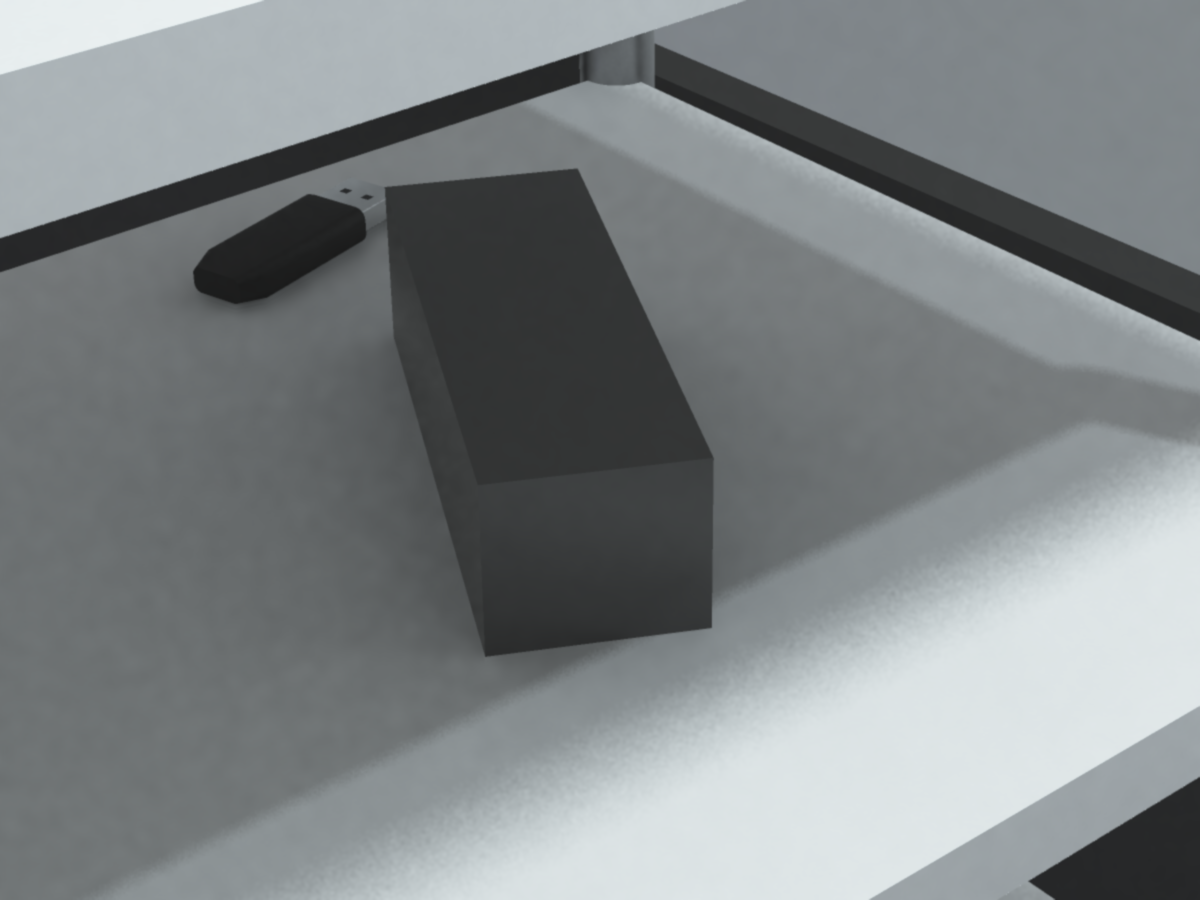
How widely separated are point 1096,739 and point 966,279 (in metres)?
0.141

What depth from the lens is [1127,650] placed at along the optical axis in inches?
15.01

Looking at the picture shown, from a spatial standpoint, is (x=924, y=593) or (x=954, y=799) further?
(x=924, y=593)

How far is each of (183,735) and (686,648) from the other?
0.243ft

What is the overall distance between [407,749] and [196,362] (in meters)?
0.121

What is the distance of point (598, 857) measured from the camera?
1.124ft

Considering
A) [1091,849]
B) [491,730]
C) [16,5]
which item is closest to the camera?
[16,5]

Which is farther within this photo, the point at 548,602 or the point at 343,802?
the point at 548,602

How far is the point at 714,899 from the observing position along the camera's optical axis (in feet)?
1.099

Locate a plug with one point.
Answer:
[290,242]

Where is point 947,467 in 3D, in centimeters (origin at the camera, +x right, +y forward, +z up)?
(5.7, 42.6, -0.3)

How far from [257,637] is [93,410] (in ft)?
0.253

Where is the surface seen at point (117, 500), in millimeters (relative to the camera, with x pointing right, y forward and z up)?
(-78, 421, -8)

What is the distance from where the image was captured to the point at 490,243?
0.433 meters

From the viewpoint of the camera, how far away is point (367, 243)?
1.641 ft

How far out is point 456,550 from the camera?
1.326ft

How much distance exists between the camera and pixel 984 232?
84.2cm

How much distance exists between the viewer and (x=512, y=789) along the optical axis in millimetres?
355
